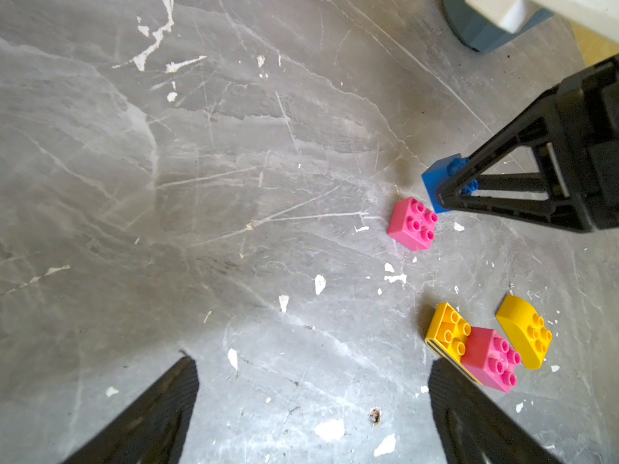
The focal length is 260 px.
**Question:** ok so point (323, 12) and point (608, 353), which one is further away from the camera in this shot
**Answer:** point (608, 353)

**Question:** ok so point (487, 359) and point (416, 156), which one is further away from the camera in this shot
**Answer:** point (416, 156)

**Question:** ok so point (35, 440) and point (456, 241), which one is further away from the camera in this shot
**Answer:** point (456, 241)

